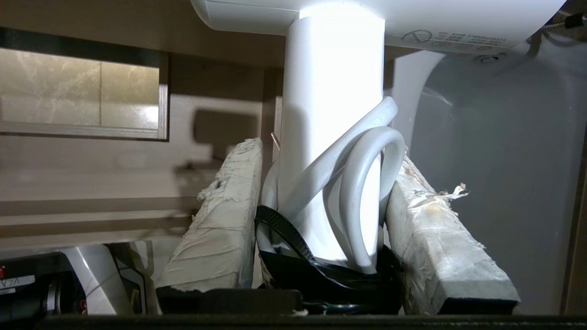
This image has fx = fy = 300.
Tell me how far into the scene the open drawer located at (92, 183) sits, measured from the camera. Reply in plain English.
Along the camera's viewing axis, the open drawer located at (92, 183) is 65.5 centimeters out.
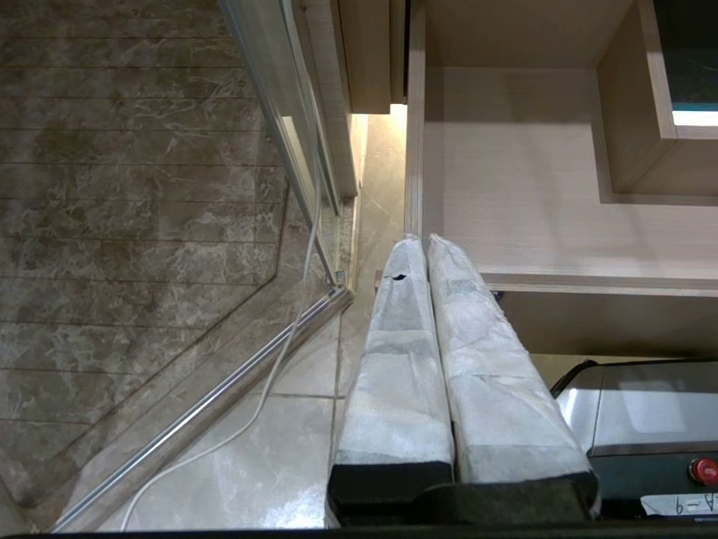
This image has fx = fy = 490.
Tell me how far into the scene the white label located at (701, 504) sits, measured from the camera. Reply in plain English.
Along the camera's viewing axis, the white label located at (701, 504) is 46.2 centimeters out.
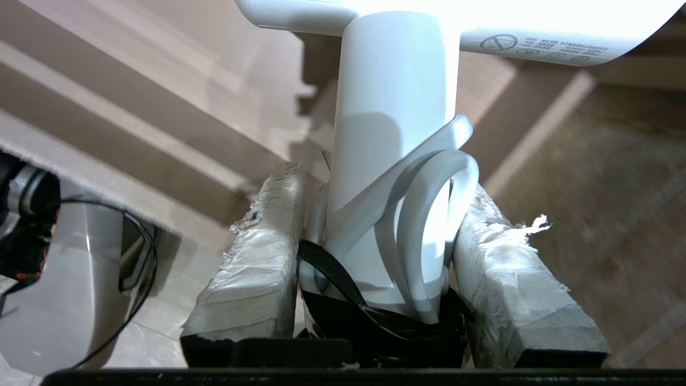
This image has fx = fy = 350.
Tell me how far into the scene the spot at pixel (72, 141) sits, measured from the camera. Reply in plain English.
Along the camera's viewing axis, the spot at pixel (72, 141) is 28.1 centimeters out.
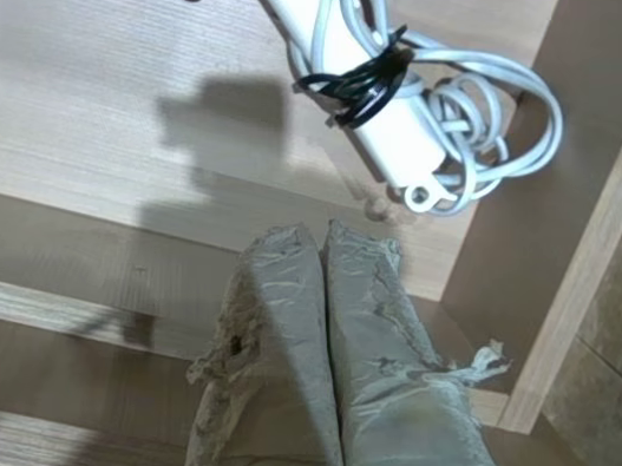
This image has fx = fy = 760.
Tell me how far into the scene the spot at pixel (118, 148) sits, measured from the camera. Reply in plain English.
Along the camera's viewing axis, the spot at pixel (118, 148) is 39.4 centimeters out.
